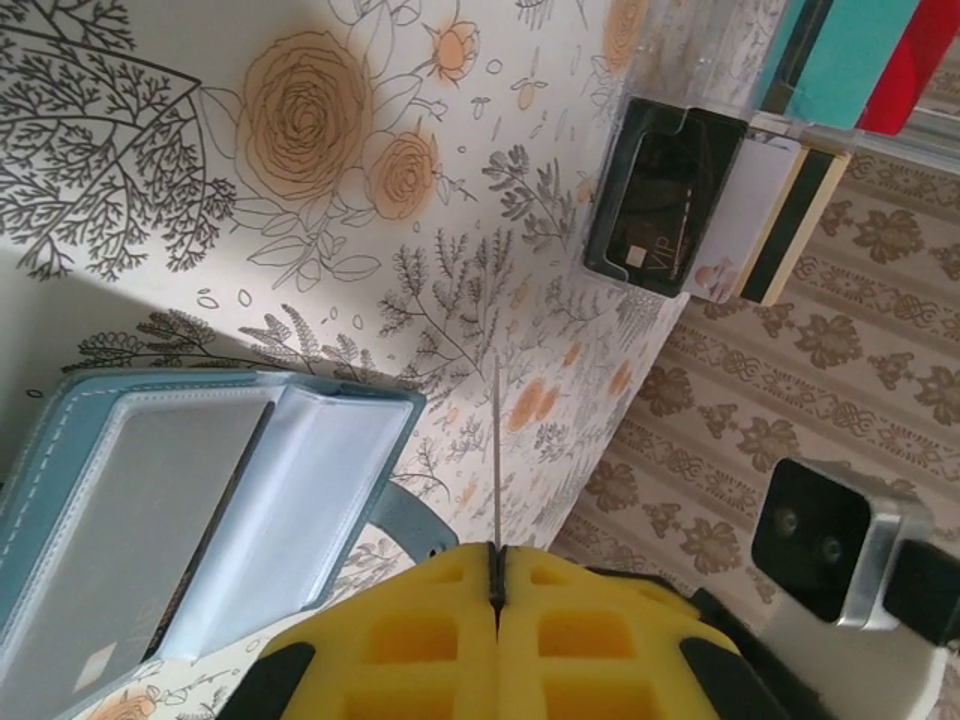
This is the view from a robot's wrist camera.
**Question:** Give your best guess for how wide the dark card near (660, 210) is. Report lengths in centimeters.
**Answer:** around 5.6 cm

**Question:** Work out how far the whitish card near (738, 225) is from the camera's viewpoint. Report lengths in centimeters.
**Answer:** around 30.6 cm

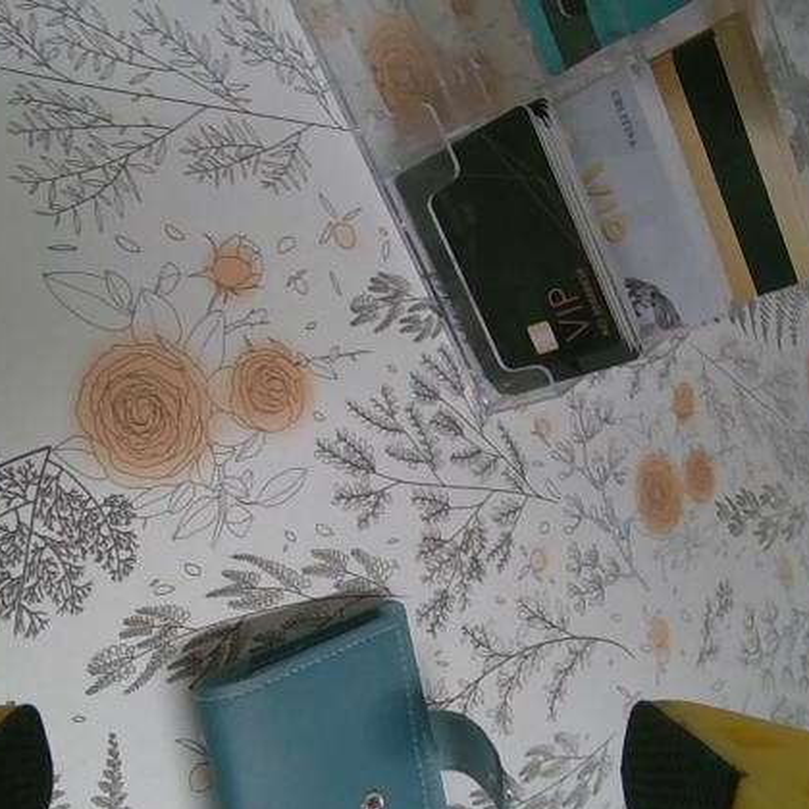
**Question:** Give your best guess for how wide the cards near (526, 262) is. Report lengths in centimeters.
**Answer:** around 6.0 cm

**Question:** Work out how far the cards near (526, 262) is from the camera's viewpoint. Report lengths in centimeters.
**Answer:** around 26.2 cm

